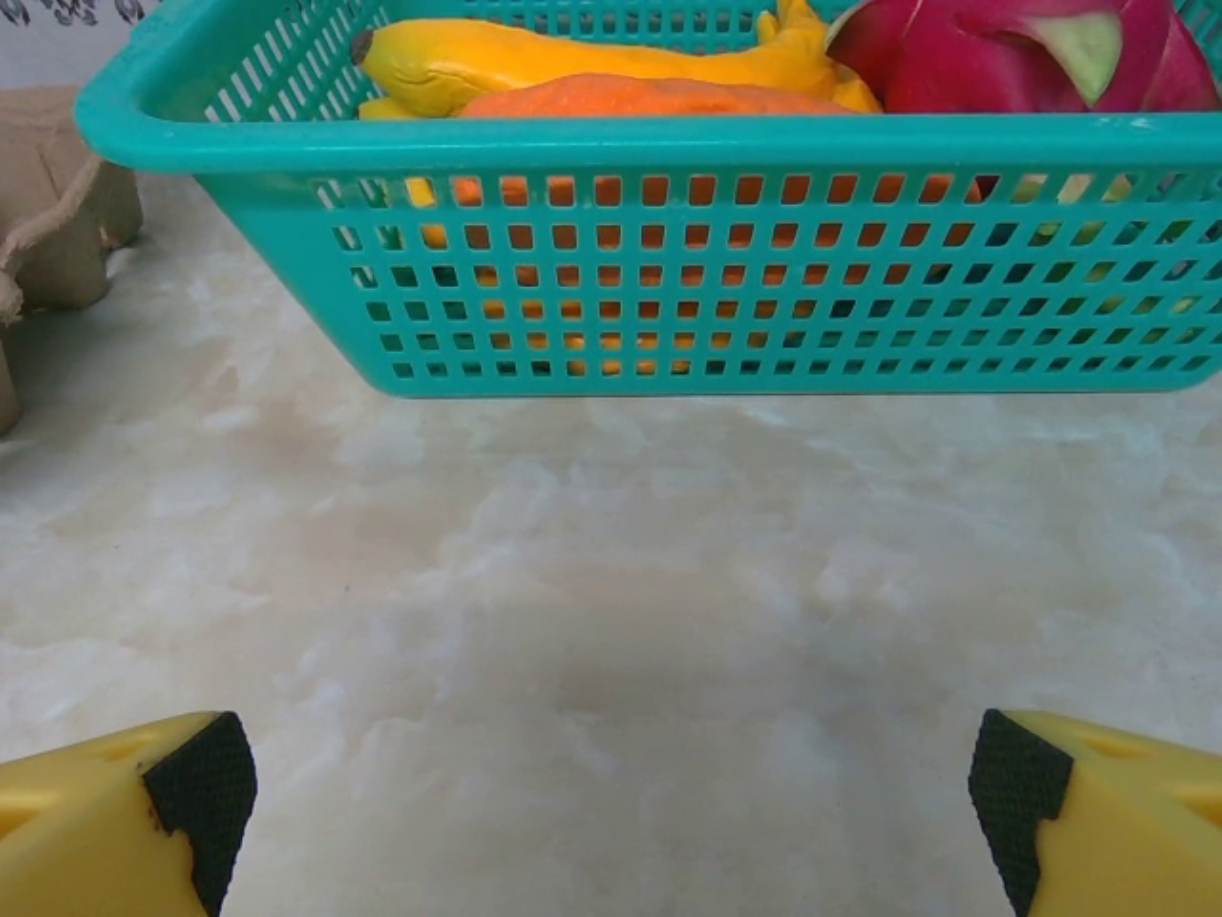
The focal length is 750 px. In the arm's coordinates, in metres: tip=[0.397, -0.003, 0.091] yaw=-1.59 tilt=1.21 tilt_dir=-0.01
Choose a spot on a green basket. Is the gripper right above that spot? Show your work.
Green basket: at (642, 256)
Going straight down, the gripper lands at: (624, 911)
Offset right in the image ≈ 0.007 m
Offset up in the image ≈ 0.129 m
Image right, in the arm's axes = (cos(yaw), sin(yaw)) = (cos(-1.59), sin(-1.59)) = (-0.019, -1.000)
Image up, in the arm's axes = (-sin(yaw), cos(yaw)) = (1.000, -0.019)
Move = offset right · image right + offset up · image up = 0.007 · (-0.019, -1.000) + 0.129 · (1.000, -0.019) = (0.129, -0.009) m
Target = tip + move = (0.397, -0.003) + (0.129, -0.009) = (0.526, -0.012) m
Distance to move = √(0.129² + (-0.009)²) = 0.129 m
Lined up (within 0.02 m)? 0.129 ≥ 0.02, so no
